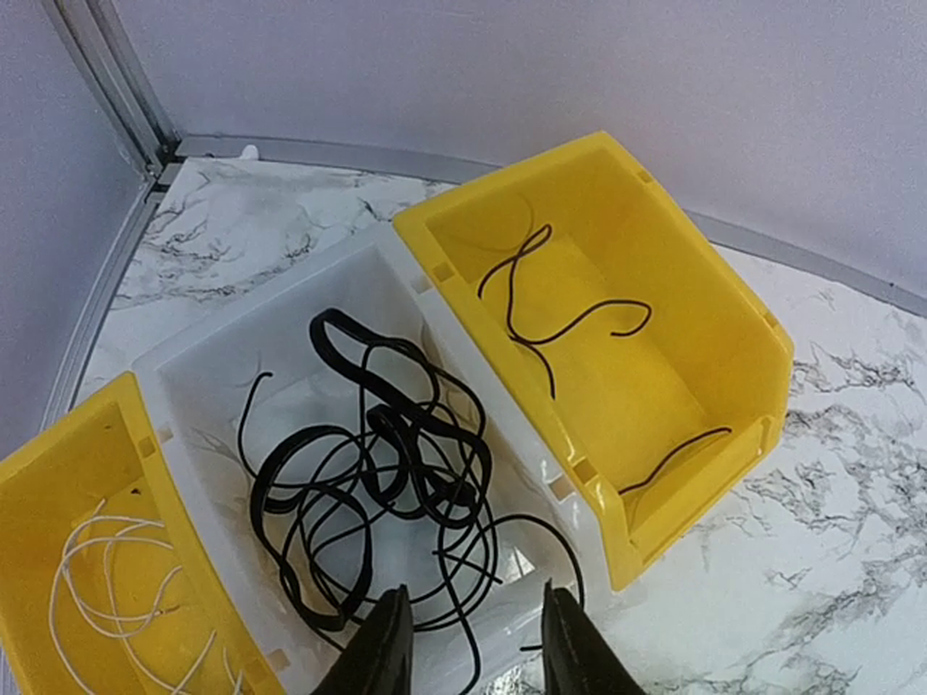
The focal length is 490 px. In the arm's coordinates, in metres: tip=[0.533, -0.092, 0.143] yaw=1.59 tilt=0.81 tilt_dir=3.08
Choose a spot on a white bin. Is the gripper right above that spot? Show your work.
White bin: at (197, 375)
Going straight down, the gripper lands at: (455, 574)
Error right in the image: about -0.107 m
Error up in the image: about 0.074 m
Image right, in the arm's axes = (cos(yaw), sin(yaw)) = (cos(1.59), sin(1.59)) = (-0.019, 1.000)
Image up, in the arm's axes = (-sin(yaw), cos(yaw)) = (-1.000, -0.019)
Move = error right * image right + error up * image up = -0.107 * (-0.019, 1.000) + 0.074 * (-1.000, -0.019) = (-0.072, -0.108) m
New position = tip + move = (0.533, -0.092) + (-0.072, -0.108) = (0.461, -0.200) m
Length of the move = sqrt((-0.072)^2 + (-0.108)^2) = 0.130 m
Lined up (within 0.02 m)? 0.130 >= 0.02, so no
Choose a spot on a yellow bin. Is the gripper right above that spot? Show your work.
Yellow bin: at (706, 368)
Going straight down, the gripper lands at: (455, 574)
Error right in the image: about 0.126 m
Error up in the image: about 0.094 m
Image right, in the arm's axes = (cos(yaw), sin(yaw)) = (cos(1.59), sin(1.59)) = (-0.019, 1.000)
Image up, in the arm's axes = (-sin(yaw), cos(yaw)) = (-1.000, -0.019)
Move = error right * image right + error up * image up = 0.126 * (-0.019, 1.000) + 0.094 * (-1.000, -0.019) = (-0.096, 0.124) m
New position = tip + move = (0.533, -0.092) + (-0.096, 0.124) = (0.437, 0.032) m
Length of the move = sqrt((-0.096)^2 + 0.124^2) = 0.157 m
Lined up (within 0.02 m)? 0.157 >= 0.02, so no
